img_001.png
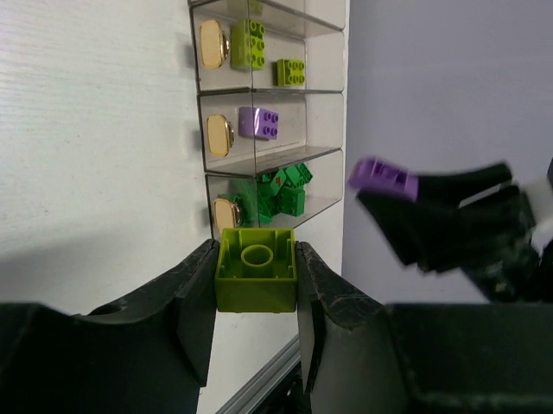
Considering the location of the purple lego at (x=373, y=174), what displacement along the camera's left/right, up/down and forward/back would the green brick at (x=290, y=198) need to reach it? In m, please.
0.066 to the right; 0.017 up; 0.134 back
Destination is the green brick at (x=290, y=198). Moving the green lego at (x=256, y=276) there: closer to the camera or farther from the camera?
farther
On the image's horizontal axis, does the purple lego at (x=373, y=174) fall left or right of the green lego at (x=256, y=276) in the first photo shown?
right
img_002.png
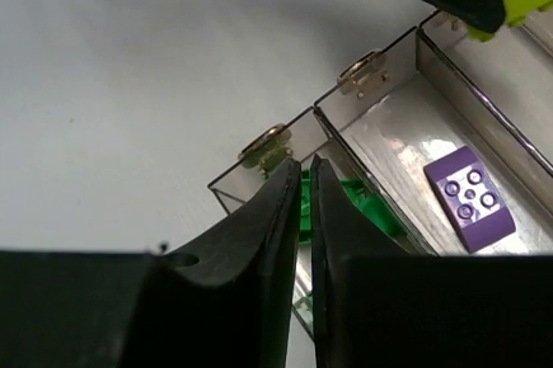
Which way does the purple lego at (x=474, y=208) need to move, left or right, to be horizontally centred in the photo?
left
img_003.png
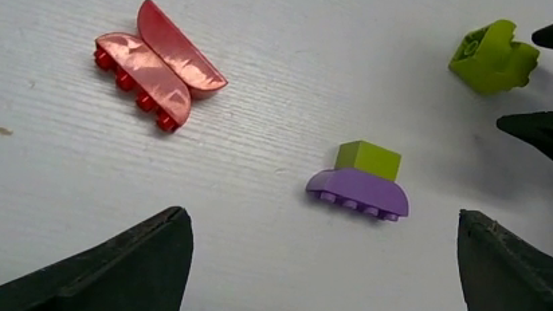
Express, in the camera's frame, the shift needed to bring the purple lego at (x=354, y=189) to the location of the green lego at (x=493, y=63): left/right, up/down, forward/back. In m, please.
0.103 to the right; 0.089 up; 0.050 forward
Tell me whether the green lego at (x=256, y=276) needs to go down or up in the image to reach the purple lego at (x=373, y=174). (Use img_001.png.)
up
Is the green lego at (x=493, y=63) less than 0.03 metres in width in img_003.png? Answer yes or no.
no
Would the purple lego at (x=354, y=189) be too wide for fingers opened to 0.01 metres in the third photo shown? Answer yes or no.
yes
